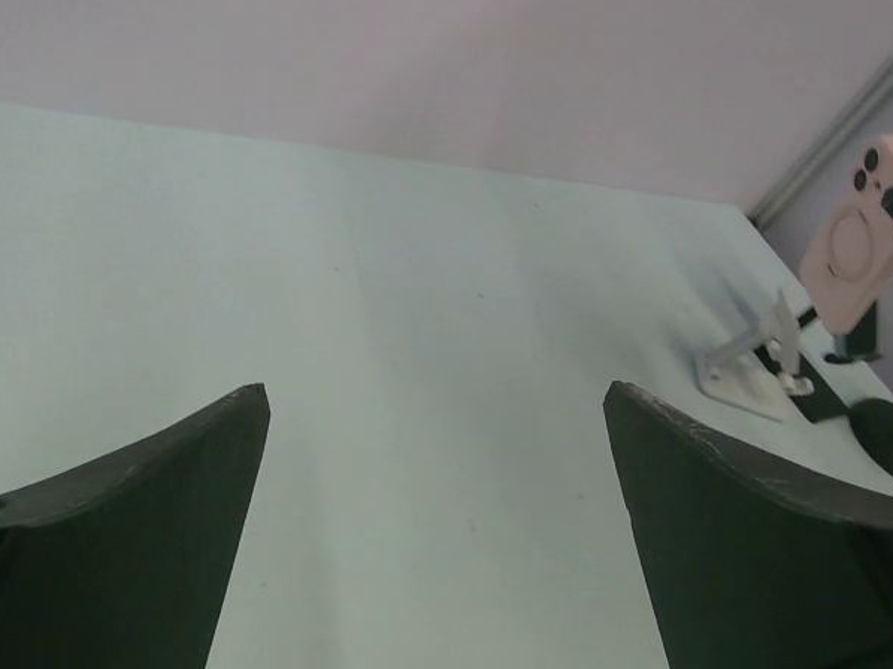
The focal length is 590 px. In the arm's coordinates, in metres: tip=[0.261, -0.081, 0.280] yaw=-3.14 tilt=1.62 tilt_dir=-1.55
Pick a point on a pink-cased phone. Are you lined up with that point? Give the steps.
Pink-cased phone: pixel (856, 254)
Going straight down, the gripper lands at: (293, 647)
Gap right in the picture ≈ 0.352 m
Gap up in the picture ≈ 0.240 m
Picture right, in the arm's axes = (cos(yaw), sin(yaw)) = (cos(-3.14), sin(-3.14)) = (-1.000, -0.002)
Picture up, in the arm's axes = (-sin(yaw), cos(yaw)) = (0.002, -1.000)
Move = gap right × picture right + gap up × picture up = 0.352 × (-1.000, -0.002) + 0.240 × (0.002, -1.000) = (-0.352, -0.241) m
Goal = tip + move = (0.261, -0.081) + (-0.352, -0.241) = (-0.091, -0.322) m
Distance to move = √((-0.352)² + (-0.241)²) = 0.427 m
Lined up (within 0.02 m)? 0.427 ≥ 0.02, so no
